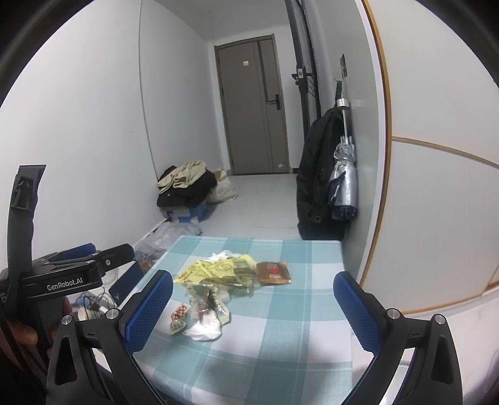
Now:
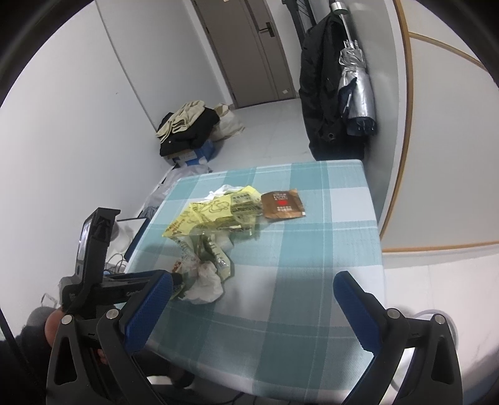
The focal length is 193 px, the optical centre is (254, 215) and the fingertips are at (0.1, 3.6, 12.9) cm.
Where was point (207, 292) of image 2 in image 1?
[208, 332]
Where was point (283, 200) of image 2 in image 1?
[274, 269]
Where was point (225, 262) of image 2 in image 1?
[224, 311]
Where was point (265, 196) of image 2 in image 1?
[260, 265]
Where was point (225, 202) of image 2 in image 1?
[228, 264]
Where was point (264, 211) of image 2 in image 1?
[259, 276]
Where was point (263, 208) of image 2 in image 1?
[258, 274]
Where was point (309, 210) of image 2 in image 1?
[294, 278]
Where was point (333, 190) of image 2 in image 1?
[315, 264]
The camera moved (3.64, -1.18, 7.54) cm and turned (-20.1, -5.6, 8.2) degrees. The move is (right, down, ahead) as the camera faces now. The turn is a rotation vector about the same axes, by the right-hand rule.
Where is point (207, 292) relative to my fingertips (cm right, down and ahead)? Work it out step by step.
Match in image 1: (208, 332)
Lens distortion: too large to triangulate
Estimated depth ≈ 23.2 cm
Right of the camera ≈ -6.0 cm
Down from the camera ≈ 9.9 cm
Offset = (right, down, depth) - fingertips = (-6.0, 9.9, 23.2) - (0.1, 3.6, 12.9) = (-6.1, 6.3, 10.3) cm
Between the fingers? no
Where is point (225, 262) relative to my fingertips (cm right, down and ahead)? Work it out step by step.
Match in image 1: (224, 311)
Lens distortion: significant, but it mostly cancels in the depth
Corrected for the turn = (224, 311) rotated by (20.1, 5.6, -8.2) degrees = (253, 238)
Shift in x = 253 - 225 = 28 px
Pixels from centre = 253 - 254 = -1 px
Depth = (focal length * move right - pixels from centre * move ahead) / shift = (193 * 3.64 - (-1) * 7.54) / 28 = (702.52 - (-7.54)) / 28 = 710.06 / 28 = 25.4 cm
Right of the camera = (x - centre x) * depth / focal length = (225 - 254) * 25.4 / 193 = -3.8 cm
Down from the camera = (y - centre y) * depth / focal length = (262 - 215) * 25.4 / 193 = 6.2 cm
Offset = (right, down, depth) - fingertips = (-3.8, 6.2, 25.4) - (0.1, 3.6, 12.9) = (-3.9, 2.6, 12.5) cm
Between the fingers? no
